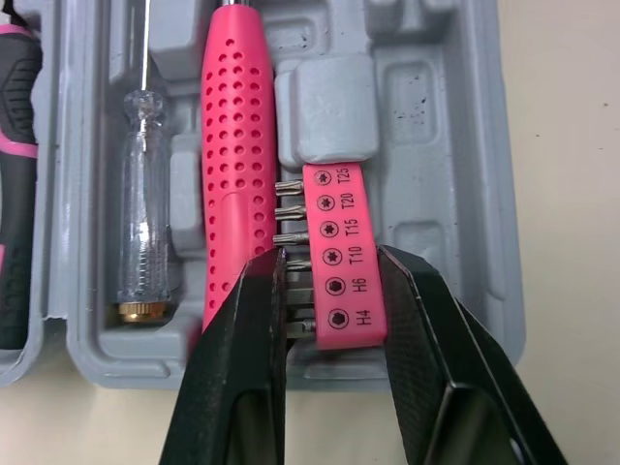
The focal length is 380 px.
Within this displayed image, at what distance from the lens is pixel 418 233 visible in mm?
108

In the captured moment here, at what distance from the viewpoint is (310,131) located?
103 mm

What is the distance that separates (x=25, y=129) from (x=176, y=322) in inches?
3.01

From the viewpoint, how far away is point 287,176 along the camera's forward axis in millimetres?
111

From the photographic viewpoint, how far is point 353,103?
10.1cm

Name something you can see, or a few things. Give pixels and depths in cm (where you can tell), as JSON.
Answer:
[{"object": "pink bit holder", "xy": [345, 252], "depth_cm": 9.6}, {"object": "clear-handled screwdriver", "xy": [143, 194]}]

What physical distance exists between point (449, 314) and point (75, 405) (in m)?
0.130

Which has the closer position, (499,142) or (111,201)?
(499,142)

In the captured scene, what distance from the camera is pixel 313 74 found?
10.1 cm

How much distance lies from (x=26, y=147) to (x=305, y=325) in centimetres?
10.1

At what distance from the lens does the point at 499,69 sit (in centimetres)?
9.5

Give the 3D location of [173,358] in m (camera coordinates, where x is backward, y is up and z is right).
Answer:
(-0.104, -0.035, -0.038)

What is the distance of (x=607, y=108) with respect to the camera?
0.350ft

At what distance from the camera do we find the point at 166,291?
0.372 ft

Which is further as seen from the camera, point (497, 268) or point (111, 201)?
point (111, 201)

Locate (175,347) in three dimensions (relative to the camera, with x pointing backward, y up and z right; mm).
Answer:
(-104, -32, -37)

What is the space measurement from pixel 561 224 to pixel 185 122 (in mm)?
117
